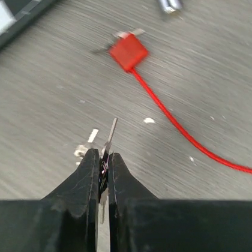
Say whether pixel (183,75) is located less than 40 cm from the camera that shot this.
Yes

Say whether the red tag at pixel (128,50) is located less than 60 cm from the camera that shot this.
Yes

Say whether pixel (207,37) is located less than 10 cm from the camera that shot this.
No

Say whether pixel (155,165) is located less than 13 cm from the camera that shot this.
No

